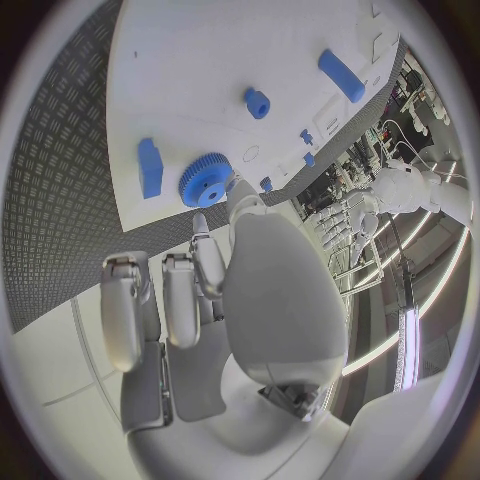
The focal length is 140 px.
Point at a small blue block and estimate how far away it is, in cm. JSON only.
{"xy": [150, 165], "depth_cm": 6.4}
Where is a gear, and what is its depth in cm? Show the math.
Location: (206, 179)
Endpoints: (184, 202), (227, 159)
Size in the image = √((227 − 184)² + (202 − 159)²) = 61 px
Actual size ≈ 5.5 cm
Depth = focal length × actual size / size in the image = 140 × 5.5 / 61 = 12.6 cm
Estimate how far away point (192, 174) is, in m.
0.113
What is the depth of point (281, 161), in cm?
22.6
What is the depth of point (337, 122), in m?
0.176
